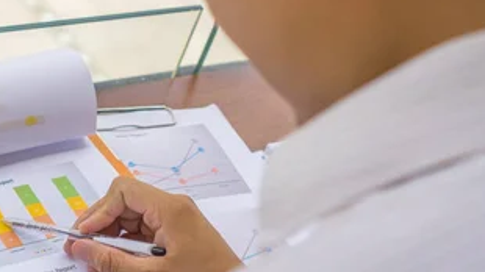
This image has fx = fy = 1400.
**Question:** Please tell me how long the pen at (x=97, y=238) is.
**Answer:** I'd say 5.0 inches.

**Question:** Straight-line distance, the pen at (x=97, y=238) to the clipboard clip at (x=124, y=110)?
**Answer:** Around 8.2 inches.

